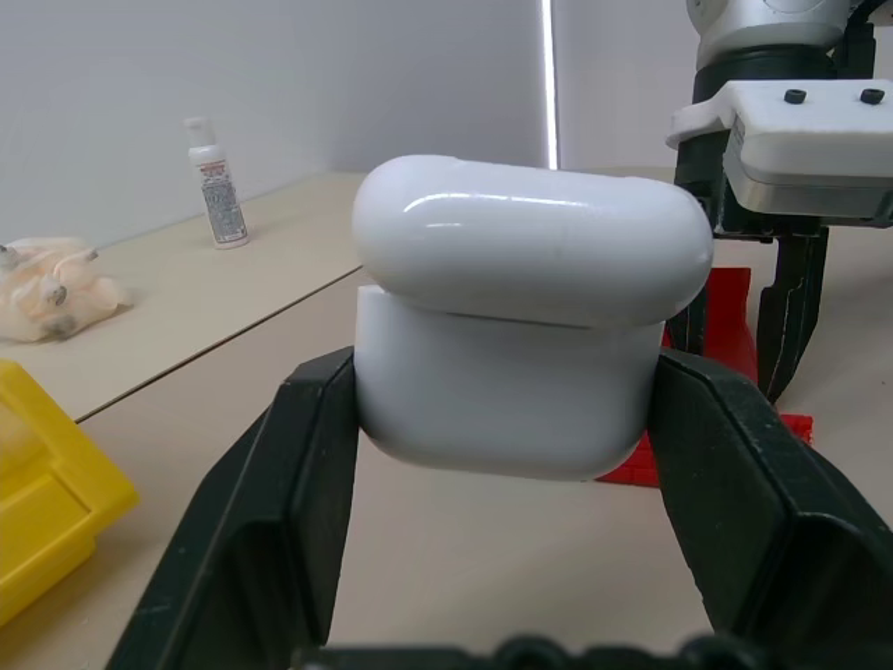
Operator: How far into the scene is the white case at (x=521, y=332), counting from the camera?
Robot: The depth is 8.3 cm.
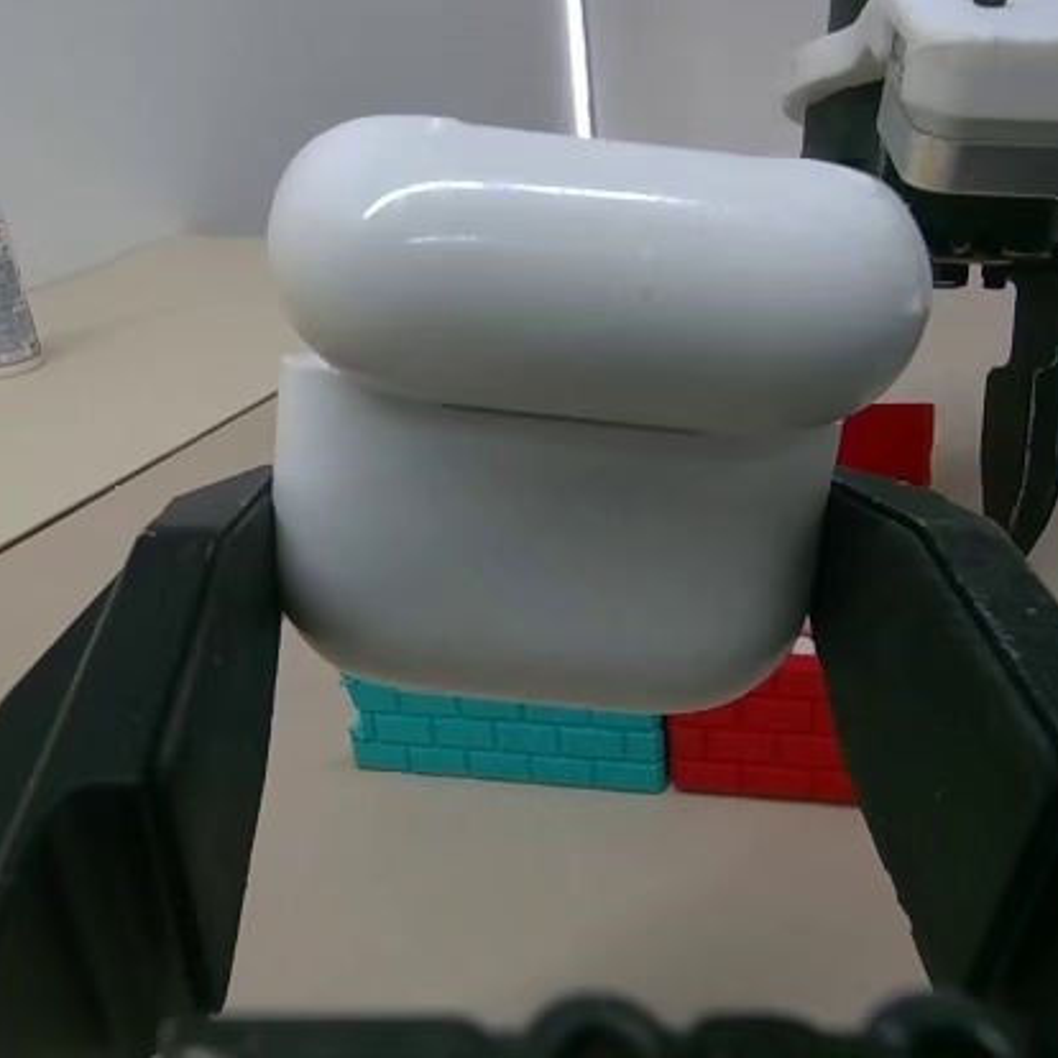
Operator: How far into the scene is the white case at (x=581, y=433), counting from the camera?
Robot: The depth is 8.4 cm.
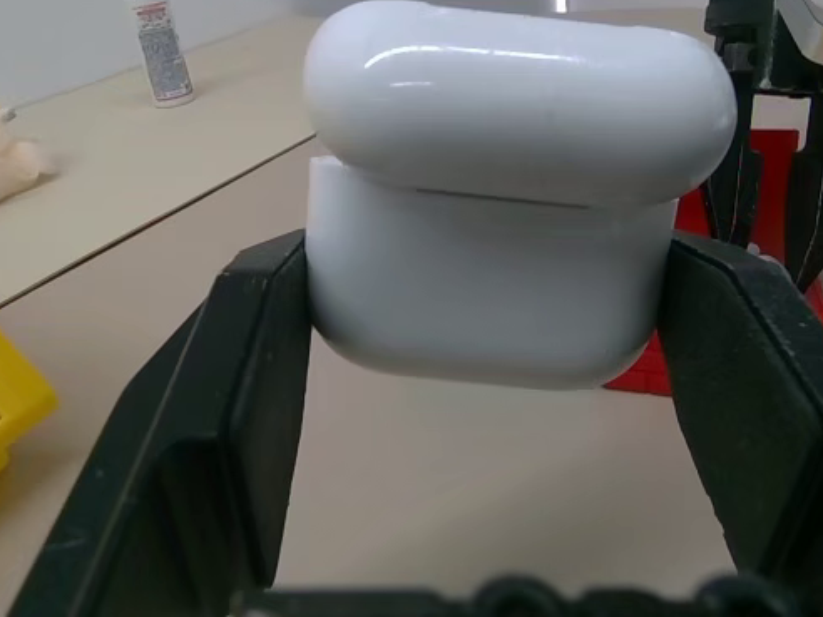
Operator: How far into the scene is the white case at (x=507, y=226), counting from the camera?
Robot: The depth is 8.4 cm.
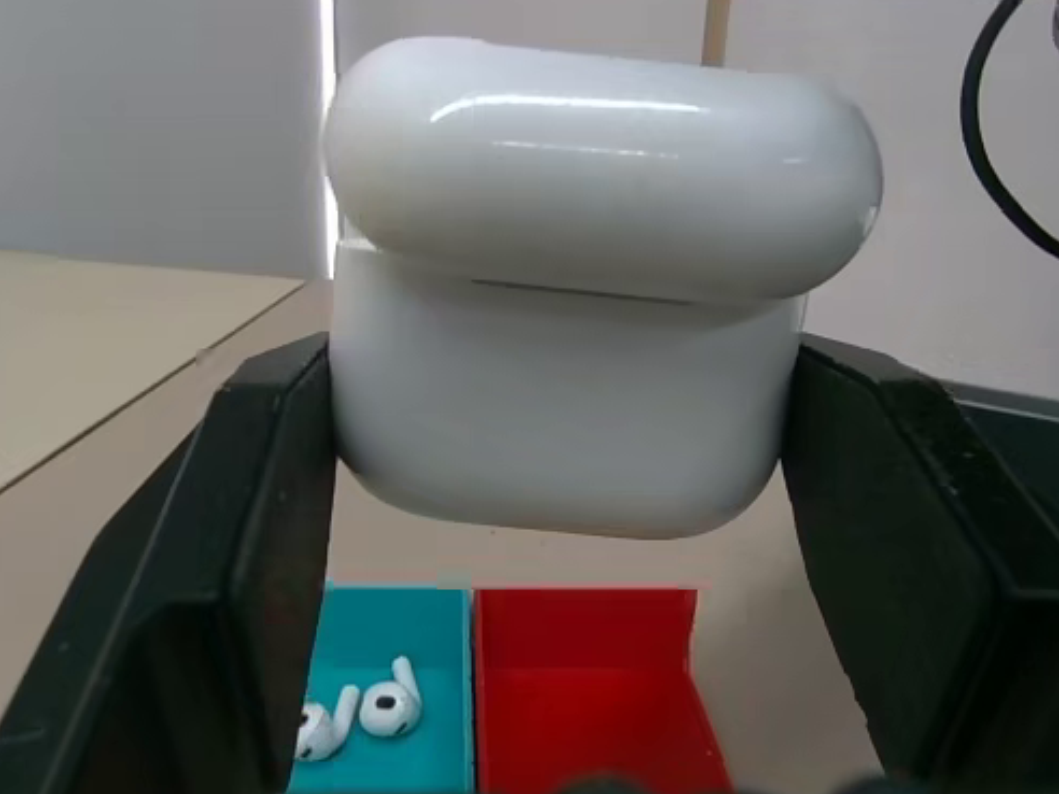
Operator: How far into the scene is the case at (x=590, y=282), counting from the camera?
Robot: The depth is 7.8 cm.
